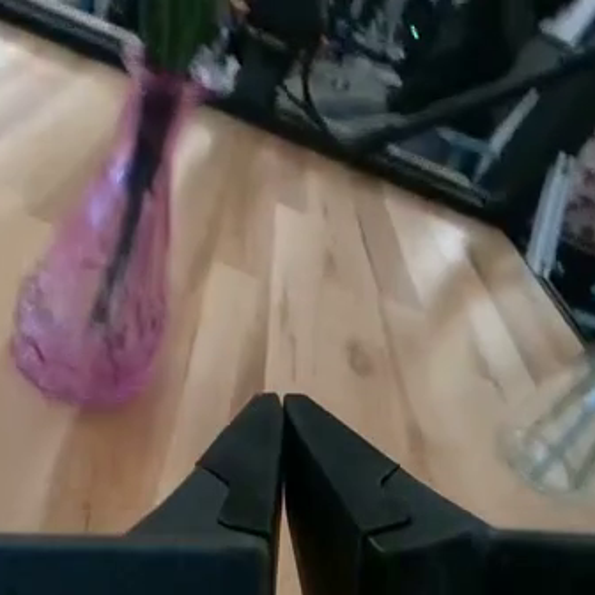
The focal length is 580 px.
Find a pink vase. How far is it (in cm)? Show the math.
Location: (91, 319)
Opposite edges: (67, 401), (157, 73)
Apparent size = sqrt((157 - 67)**2 + (401 - 73)**2) = 340 px
True size ~ 14.3 cm
Depth = focal length * true size / apparent size = 580 * 14.3 / 340 = 24.4 cm
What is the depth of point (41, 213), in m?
0.370
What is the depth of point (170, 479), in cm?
24.8
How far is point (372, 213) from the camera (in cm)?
60.7
